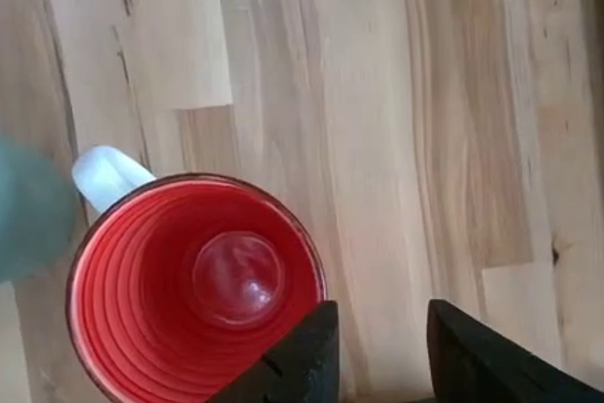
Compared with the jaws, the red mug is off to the left.
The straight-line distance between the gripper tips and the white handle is 0.12 meters.
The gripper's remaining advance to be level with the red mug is 0.12 meters.
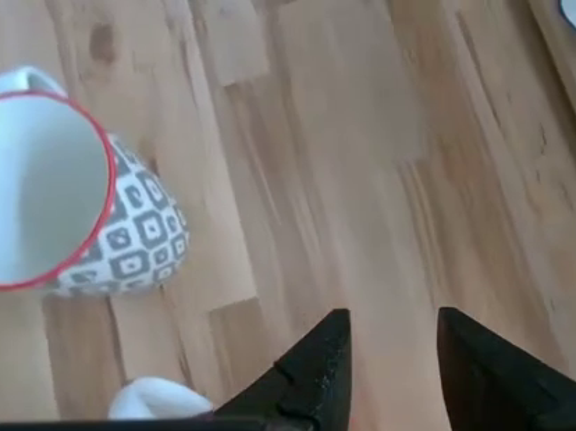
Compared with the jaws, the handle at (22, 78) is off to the left.
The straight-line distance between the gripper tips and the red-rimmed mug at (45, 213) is 0.17 meters.
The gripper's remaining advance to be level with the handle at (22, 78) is 0.12 meters.
